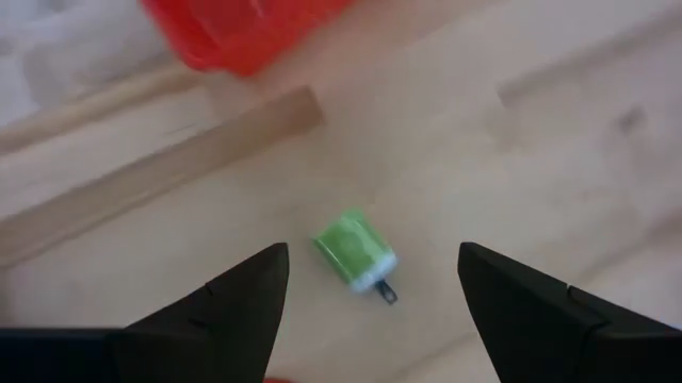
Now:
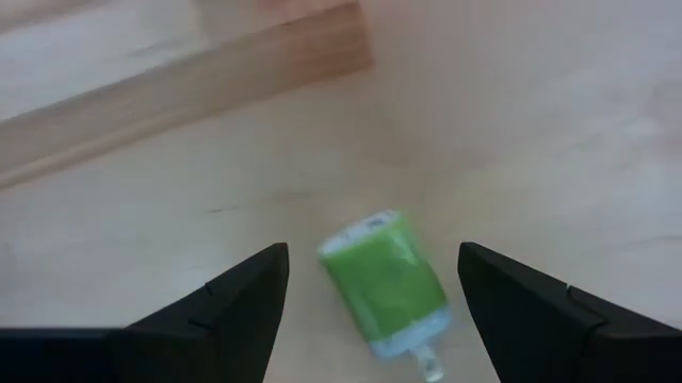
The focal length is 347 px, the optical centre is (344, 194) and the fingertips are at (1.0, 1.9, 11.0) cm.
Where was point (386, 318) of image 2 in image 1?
[356, 266]
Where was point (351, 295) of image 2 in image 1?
[332, 258]
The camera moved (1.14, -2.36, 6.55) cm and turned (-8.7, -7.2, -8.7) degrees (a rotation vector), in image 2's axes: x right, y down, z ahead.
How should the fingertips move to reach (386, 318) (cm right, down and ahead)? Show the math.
Same point in image 1: (356, 266)
Lens distortion: small
Without the rotation = (356, 266) rotated by (8.7, 7.2, 8.7) degrees = (392, 217)
Shift in y = 217 - 318 = -101 px
Pixels from centre = 217 - 194 = 23 px
Depth = (focal length * move down - pixels from centre * move ahead) / shift = (347 * (-2.36) - 23 * 6.55) / (-101) = (-818.92 - 150.65) / (-101) = -969.57 / (-101) = 9.6 cm
Right of the camera = (x - centre x) * depth / focal length = (386 - 344) * 9.6 / 347 = 1.2 cm
Down from the camera = (y - centre y) * depth / focal length = (318 - 194) * 9.6 / 347 = 3.4 cm
From the fingertips = (right, down, depth) - fingertips = (1.2, 3.4, 9.6) - (1.0, 1.9, 11.0) = (0.2, 1.5, -1.4) cm
Between the fingers? yes
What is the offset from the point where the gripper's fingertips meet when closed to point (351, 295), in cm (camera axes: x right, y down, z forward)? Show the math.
Same point in image 1: (332, 258)
Lens distortion: small
Without the rotation = (332, 258) rotated by (8.7, 7.2, 8.7) degrees = (370, 206)
Shift in y = 206 - 295 = -89 px
Pixels from centre = 206 - 194 = 12 px
Depth = (focal length * move down - pixels from centre * move ahead) / shift = (347 * (-2.36) - 12 * 6.55) / (-89) = (-818.92 - 78.6) / (-89) = -897.52 / (-89) = 10.1 cm
Right of the camera = (x - centre x) * depth / focal length = (351 - 344) * 10.1 / 347 = 0.2 cm
Down from the camera = (y - centre y) * depth / focal length = (295 - 194) * 10.1 / 347 = 2.9 cm
From the fingertips = (right, down, depth) - fingertips = (0.2, 2.9, 10.1) - (1.0, 1.9, 11.0) = (-0.8, 1.0, -0.9) cm
Between the fingers? yes
